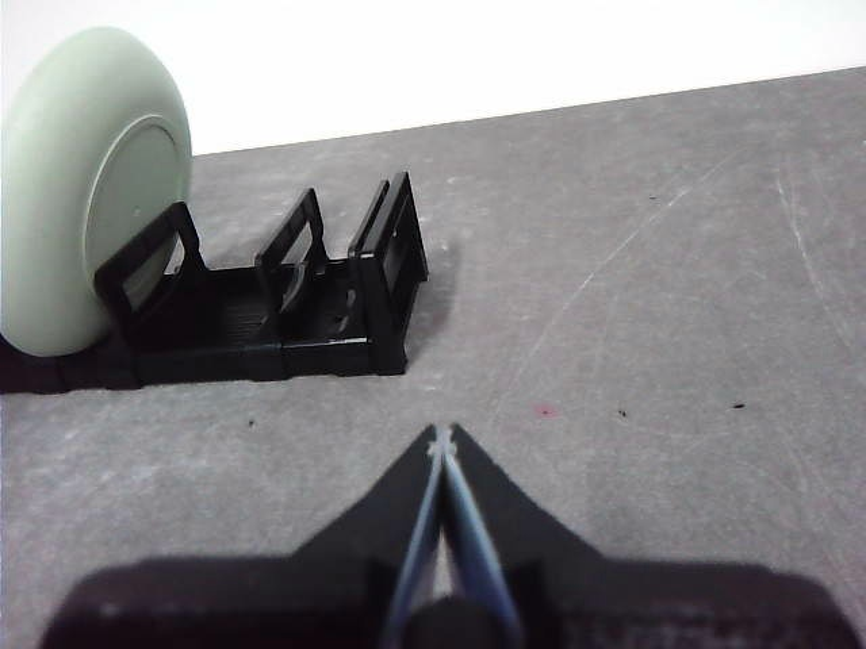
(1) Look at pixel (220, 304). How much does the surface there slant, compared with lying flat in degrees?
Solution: Approximately 2 degrees
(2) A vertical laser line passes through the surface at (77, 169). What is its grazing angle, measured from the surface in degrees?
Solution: Approximately 12 degrees
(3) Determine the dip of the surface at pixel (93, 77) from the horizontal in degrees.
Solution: Approximately 83 degrees
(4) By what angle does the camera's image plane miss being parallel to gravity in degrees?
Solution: Approximately 34 degrees
